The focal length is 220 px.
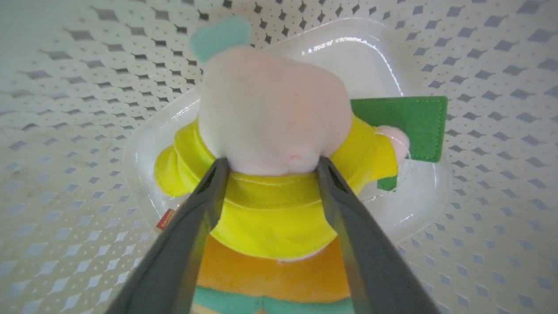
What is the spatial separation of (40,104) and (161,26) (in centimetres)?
7.4

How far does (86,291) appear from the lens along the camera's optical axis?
0.130 m

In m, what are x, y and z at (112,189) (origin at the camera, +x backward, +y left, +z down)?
(-0.166, 0.133, 0.026)

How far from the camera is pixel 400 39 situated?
13.6 centimetres

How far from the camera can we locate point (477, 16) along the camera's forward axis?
94 millimetres

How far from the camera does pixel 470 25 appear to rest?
100mm

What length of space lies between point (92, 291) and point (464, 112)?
262mm

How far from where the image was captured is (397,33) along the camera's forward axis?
0.135 meters

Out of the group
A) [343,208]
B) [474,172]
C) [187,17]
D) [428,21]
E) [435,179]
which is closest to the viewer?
[343,208]

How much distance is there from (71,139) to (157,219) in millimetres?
96

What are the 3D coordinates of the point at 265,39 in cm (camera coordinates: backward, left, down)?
(-14.0, 0.9, -7.9)

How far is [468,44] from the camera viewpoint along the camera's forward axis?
0.107 metres

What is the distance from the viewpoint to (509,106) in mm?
102

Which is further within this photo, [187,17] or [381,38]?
[381,38]

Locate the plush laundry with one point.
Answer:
(270, 210)

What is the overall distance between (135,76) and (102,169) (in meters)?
0.084

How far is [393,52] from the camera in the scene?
0.143 metres

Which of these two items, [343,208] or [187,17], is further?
[187,17]
